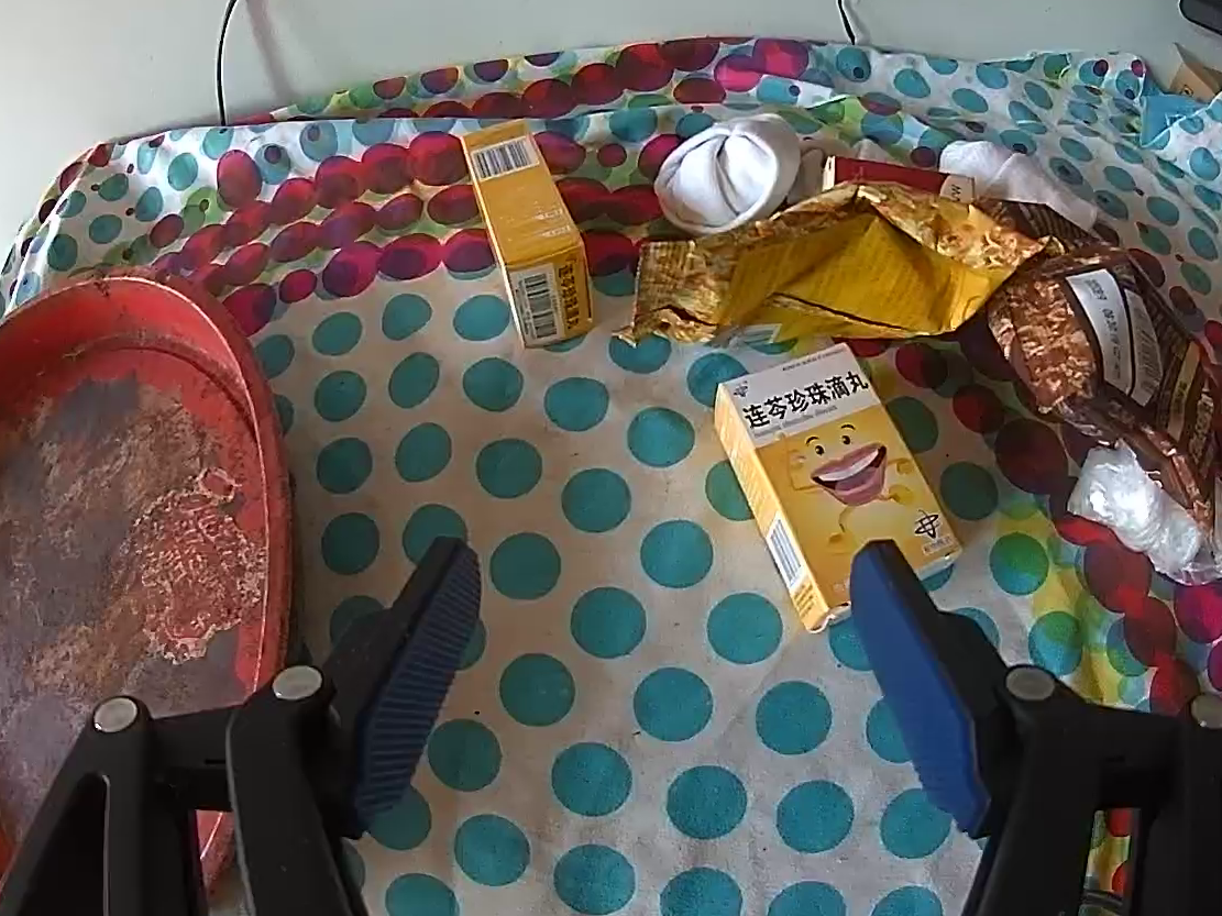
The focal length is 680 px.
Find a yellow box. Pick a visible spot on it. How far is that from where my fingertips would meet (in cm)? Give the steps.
Where the fingertips would meet: pixel (660, 540), depth ≈ 13.1 cm
Yellow box: pixel (824, 466), depth ≈ 21.0 cm
Forward = object depth - fingertip depth = 21.0 - 13.1 = 7.9 cm
Right of the fingertips ≈ 5.2 cm
Down from the fingertips ≈ -0.2 cm
Total distance = sqrt(forward^2 + right^2 + down^2) = sqrt(7.9^2 + 5.2^2 + (-0.2)^2) = 9.5 cm
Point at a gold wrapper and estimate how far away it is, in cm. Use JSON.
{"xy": [867, 257], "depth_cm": 20.0}
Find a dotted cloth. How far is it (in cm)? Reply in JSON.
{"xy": [664, 808], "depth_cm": 17.6}
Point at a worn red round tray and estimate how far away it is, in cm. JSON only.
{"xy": [127, 585], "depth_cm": 20.5}
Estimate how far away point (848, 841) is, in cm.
16.8
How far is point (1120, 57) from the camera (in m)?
0.391
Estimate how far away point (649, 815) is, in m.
0.175
